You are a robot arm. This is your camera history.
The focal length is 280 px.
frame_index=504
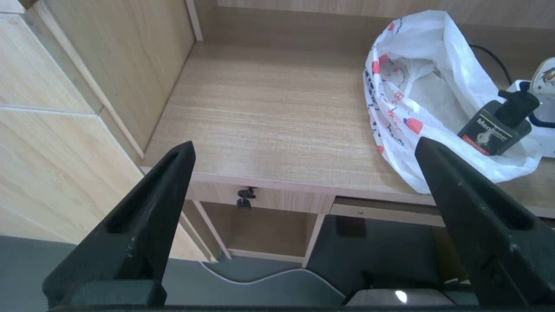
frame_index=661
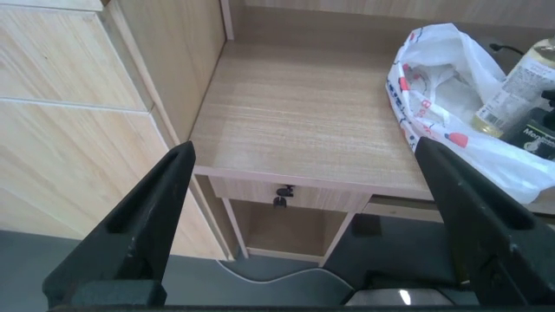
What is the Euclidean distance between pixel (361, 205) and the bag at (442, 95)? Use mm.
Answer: 258
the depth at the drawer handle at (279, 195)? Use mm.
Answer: 481
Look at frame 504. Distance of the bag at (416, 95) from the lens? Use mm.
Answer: 527
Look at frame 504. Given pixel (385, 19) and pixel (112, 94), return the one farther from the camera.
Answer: pixel (385, 19)
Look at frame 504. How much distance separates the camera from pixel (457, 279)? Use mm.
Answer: 947
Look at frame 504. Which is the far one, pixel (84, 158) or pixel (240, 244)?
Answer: pixel (240, 244)
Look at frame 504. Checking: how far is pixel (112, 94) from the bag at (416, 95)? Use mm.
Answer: 501
